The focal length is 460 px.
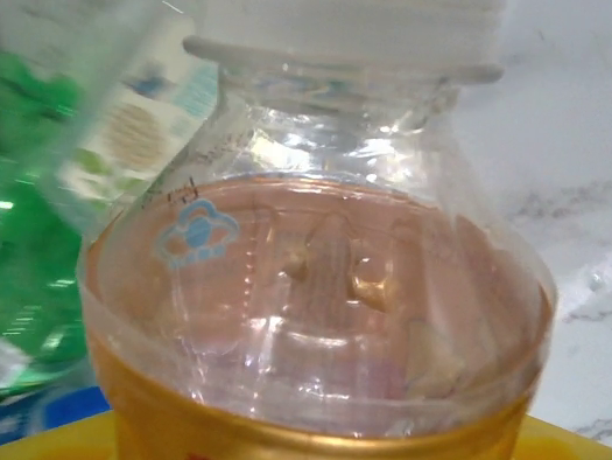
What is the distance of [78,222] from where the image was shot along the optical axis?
173mm

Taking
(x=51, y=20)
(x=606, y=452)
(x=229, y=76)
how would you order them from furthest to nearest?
(x=51, y=20) > (x=229, y=76) > (x=606, y=452)

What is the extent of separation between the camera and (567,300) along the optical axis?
18.3 centimetres

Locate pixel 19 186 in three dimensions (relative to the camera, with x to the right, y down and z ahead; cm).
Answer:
(-12.6, -1.9, 19.9)

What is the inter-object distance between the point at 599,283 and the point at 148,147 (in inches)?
6.97

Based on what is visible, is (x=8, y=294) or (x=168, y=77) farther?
(x=8, y=294)

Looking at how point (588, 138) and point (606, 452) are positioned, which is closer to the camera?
point (606, 452)

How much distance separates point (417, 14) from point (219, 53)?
78 mm

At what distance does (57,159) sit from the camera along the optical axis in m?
0.170

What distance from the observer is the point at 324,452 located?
0.050 m

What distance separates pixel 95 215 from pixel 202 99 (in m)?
0.061

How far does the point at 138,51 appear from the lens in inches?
6.11

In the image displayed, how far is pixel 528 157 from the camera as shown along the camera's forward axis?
0.583 ft

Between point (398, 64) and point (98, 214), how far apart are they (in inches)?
5.17

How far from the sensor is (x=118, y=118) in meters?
0.159

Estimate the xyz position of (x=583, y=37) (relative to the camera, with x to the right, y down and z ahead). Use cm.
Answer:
(9.9, -6.8, 16.5)

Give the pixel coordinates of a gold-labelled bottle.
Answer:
[312,311]

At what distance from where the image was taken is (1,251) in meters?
0.213
